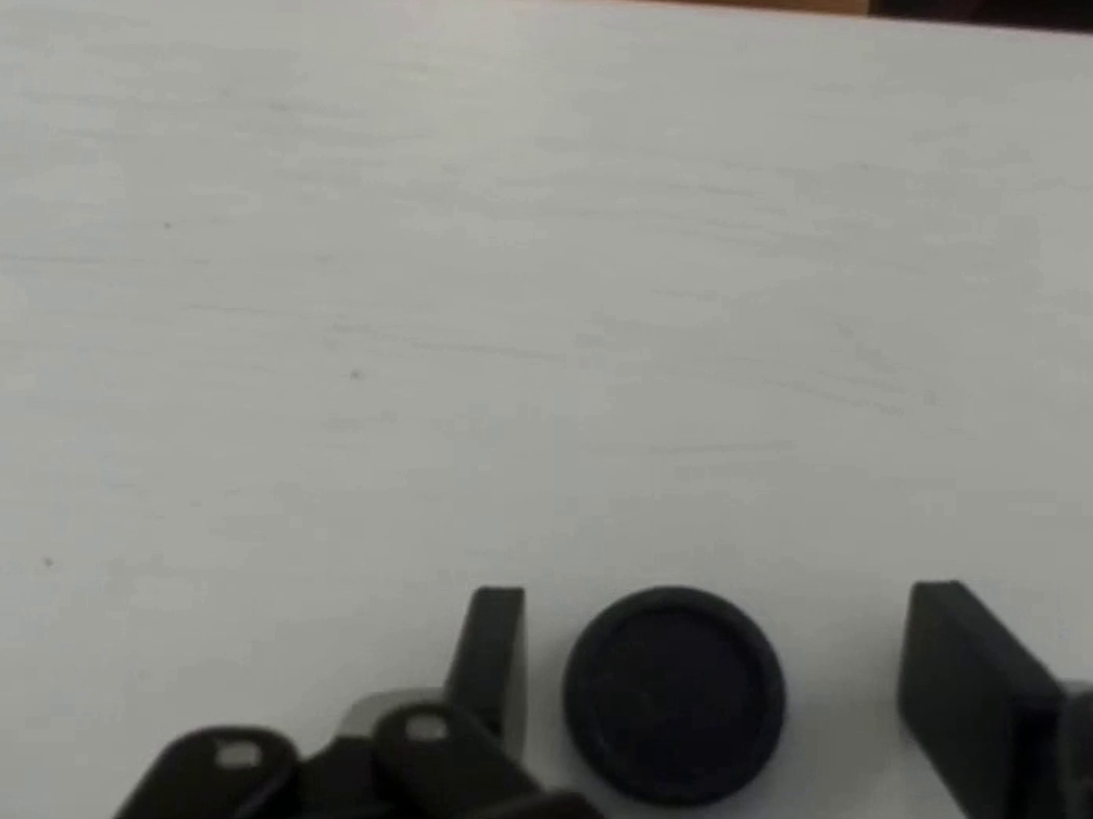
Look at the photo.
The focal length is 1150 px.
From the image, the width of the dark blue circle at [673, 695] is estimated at 1.2 inches.
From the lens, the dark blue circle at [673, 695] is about 6.4 inches away.
